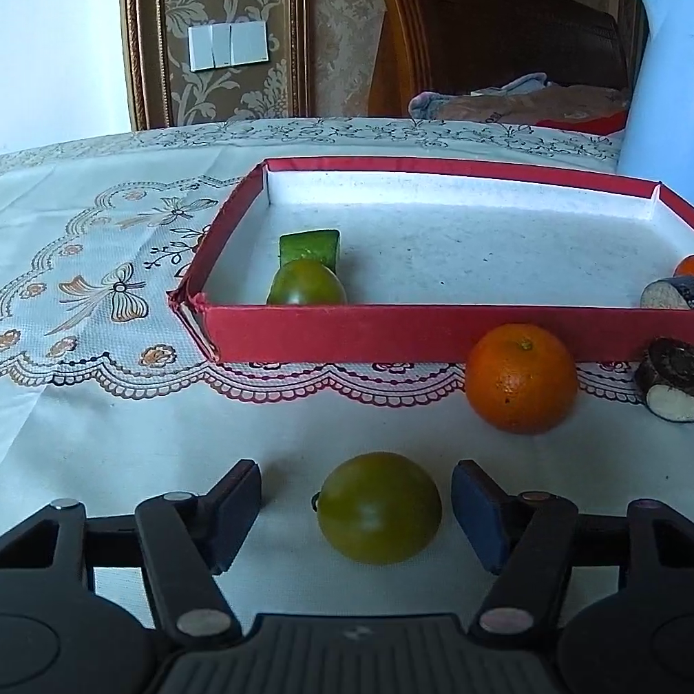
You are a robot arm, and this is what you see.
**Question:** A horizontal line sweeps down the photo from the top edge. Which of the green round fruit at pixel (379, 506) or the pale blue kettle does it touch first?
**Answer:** the pale blue kettle

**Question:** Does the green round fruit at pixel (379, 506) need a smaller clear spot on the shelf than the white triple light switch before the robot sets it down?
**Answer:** yes

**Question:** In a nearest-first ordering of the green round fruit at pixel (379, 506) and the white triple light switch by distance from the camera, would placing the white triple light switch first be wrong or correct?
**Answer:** wrong

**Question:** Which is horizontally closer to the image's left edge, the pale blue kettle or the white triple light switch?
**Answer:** the white triple light switch

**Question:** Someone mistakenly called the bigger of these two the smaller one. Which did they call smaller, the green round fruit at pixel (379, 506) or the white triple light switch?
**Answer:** the white triple light switch

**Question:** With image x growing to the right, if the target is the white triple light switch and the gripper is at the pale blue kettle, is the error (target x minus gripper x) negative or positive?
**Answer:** negative

